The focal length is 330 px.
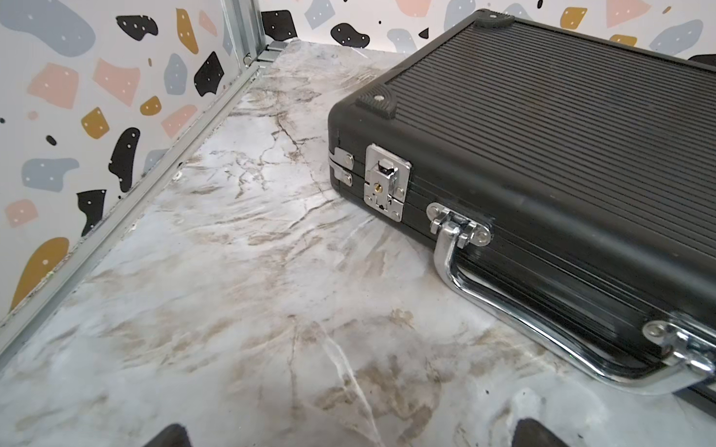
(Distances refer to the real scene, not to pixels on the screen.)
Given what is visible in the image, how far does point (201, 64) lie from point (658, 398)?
1.469ft

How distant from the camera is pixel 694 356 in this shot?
11.8 centimetres

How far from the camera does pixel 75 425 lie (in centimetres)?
13.8

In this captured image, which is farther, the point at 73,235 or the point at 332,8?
the point at 332,8

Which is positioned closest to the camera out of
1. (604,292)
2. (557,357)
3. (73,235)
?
(604,292)

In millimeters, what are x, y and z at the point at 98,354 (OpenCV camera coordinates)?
(-133, 63, 160)

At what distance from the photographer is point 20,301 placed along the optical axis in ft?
0.723

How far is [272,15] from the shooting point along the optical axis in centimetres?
42.5

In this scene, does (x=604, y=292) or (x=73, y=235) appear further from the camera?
(x=73, y=235)

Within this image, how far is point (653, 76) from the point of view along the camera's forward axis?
22.3 cm

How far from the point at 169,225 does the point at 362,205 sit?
5.25 inches

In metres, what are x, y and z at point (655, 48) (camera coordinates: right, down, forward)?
(0.308, -0.168, 0.361)

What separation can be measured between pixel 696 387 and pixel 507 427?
78mm

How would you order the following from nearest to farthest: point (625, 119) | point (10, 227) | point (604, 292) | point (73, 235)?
point (604, 292) → point (625, 119) → point (10, 227) → point (73, 235)

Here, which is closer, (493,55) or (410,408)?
(410,408)

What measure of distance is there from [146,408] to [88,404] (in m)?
0.028

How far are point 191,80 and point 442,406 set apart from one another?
1.231 ft

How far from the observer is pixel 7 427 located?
0.137 metres

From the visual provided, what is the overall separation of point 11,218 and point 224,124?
0.545 feet

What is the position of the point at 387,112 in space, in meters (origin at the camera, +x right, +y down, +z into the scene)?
(0.016, -0.055, 0.184)

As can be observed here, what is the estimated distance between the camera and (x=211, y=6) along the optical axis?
14.67 inches

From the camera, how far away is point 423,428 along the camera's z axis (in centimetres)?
13.8

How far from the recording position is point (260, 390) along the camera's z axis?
0.148 meters
